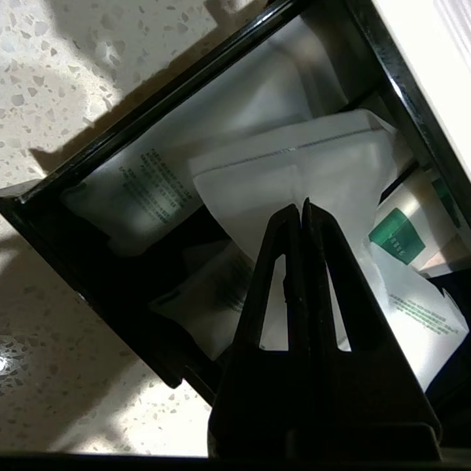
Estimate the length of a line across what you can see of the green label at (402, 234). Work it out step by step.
Real span ≈ 1.5 cm
Edges: (386, 251), (412, 225)
Span in pixels = √((412 − 386)² + (251 − 225)²) = 37 px
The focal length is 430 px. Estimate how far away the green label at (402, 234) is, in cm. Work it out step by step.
Depth = focal length × real span / span in pixels = 430 × 1.5 / 37 = 17.4 cm
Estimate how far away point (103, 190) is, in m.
0.153
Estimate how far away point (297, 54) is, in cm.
15.5
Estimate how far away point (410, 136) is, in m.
0.137
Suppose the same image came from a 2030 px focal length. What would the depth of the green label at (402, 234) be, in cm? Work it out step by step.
Depth = focal length × real span / span in pixels = 2030 × 1.5 / 37 = 82.3 cm
